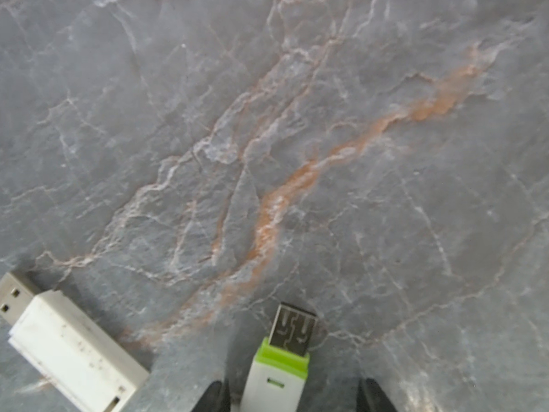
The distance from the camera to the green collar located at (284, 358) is 3.5in.
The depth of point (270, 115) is 3.7in.
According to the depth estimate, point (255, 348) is 3.8in from the camera.
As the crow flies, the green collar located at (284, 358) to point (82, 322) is 2.6in.
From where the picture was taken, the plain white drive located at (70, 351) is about 3.8in away.
